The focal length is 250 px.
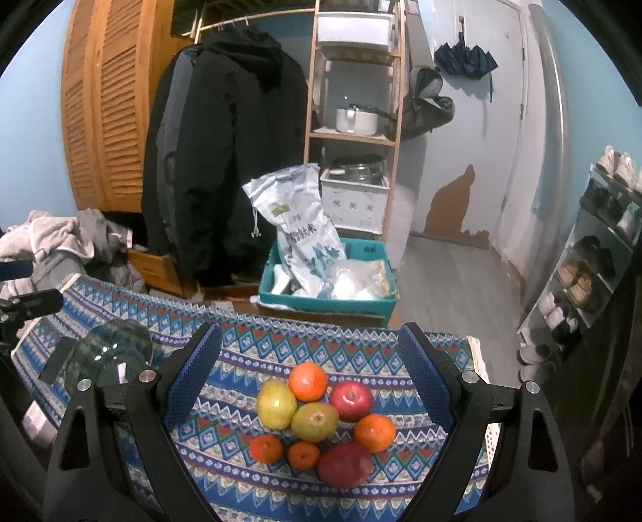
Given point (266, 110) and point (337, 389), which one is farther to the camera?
point (266, 110)

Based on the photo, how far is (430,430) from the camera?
30.3 cm

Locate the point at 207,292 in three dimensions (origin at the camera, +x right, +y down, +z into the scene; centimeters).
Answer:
(-42.4, 13.3, 95.4)

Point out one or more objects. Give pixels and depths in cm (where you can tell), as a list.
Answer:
- bowl [112,353]: 38.5 cm
- teal crate [329,297]: 62.7 cm
- wooden shelf [353,138]: 70.2 cm
- shoe rack [594,257]
- patterned tablecloth [249,494]

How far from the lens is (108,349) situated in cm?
38.2

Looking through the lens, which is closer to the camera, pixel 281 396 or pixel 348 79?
pixel 281 396

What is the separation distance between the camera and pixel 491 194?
133.5 centimetres

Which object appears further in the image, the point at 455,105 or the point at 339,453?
the point at 455,105

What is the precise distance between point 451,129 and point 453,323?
1.138 metres

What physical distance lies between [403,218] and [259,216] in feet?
2.470

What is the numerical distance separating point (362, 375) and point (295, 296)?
10.02 inches

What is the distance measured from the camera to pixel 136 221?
1006 millimetres

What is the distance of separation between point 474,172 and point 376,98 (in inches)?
36.60

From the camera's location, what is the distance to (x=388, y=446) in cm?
27.1

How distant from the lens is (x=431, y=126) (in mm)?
669

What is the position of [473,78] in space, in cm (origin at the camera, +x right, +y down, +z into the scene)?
(98.4, -109.3, 94.6)

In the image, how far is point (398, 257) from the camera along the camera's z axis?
1.241m

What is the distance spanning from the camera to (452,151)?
4.155 feet
